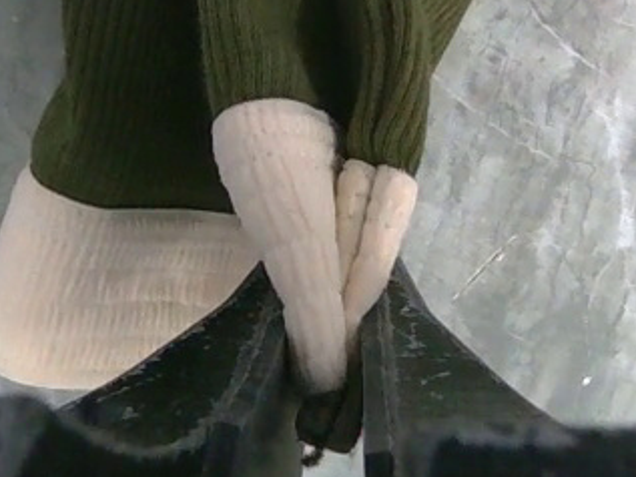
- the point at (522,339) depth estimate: 8.4 inches
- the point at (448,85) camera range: 7.1 inches
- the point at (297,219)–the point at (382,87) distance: 0.8 inches
